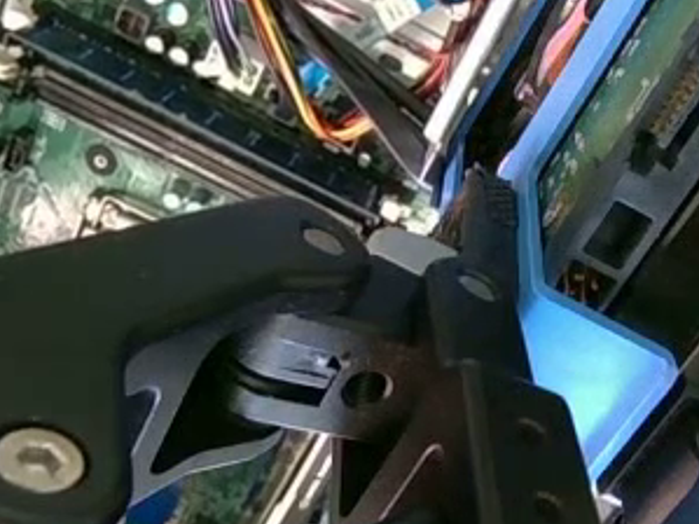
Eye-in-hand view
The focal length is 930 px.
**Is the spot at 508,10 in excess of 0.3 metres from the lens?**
nope

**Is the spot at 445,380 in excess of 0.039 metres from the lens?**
yep

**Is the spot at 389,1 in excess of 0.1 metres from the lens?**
yep

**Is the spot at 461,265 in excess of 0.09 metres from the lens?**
yep

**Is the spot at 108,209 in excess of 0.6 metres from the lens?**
nope

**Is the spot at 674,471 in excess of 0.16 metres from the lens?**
nope

